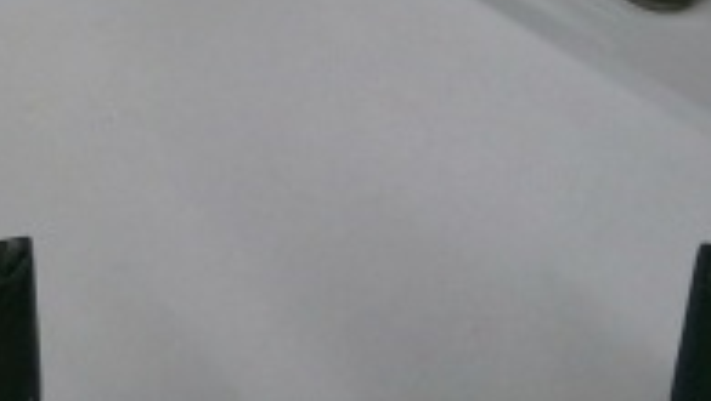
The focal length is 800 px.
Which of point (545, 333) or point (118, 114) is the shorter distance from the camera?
point (545, 333)
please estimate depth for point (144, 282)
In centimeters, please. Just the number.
16.0
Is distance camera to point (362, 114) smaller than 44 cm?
yep
